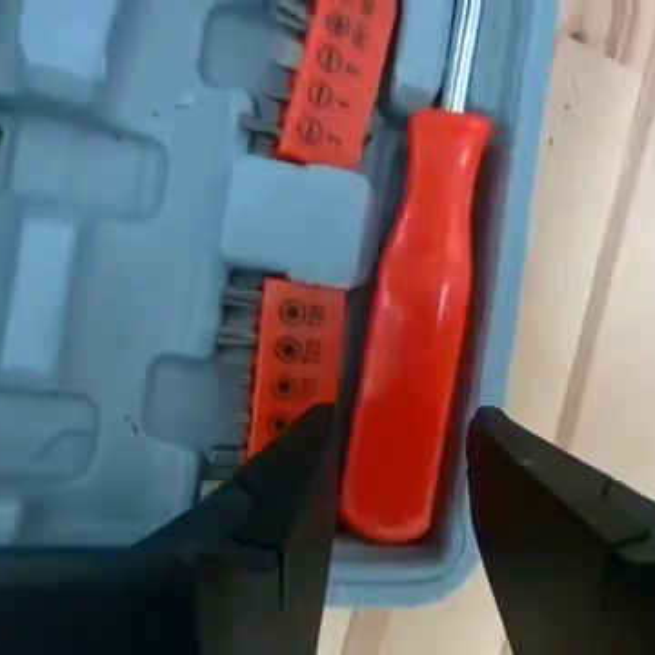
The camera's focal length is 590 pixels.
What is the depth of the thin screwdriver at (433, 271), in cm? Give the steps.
Actual span ≈ 1.8 cm
Edge pixels: (381, 262), (471, 278)
Span in pixels = √((471 − 381)² + (278 − 262)²) = 91 px
Depth = focal length × actual span ÷ span in pixels = 590 × 1.8 ÷ 91 = 11.7 cm
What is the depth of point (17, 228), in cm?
10.7
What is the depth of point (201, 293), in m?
0.117
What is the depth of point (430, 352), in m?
0.113
